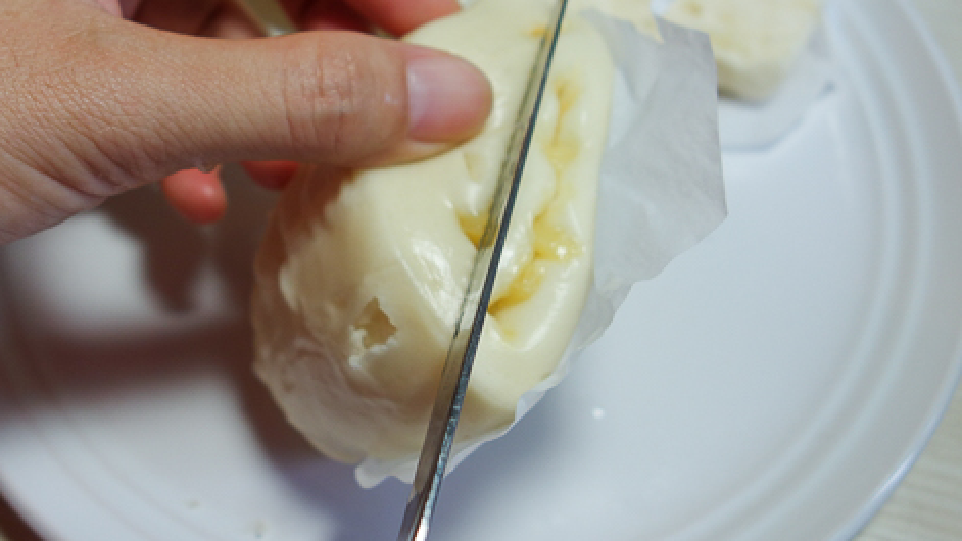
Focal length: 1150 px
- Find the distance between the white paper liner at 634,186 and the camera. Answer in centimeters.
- 18.4 cm
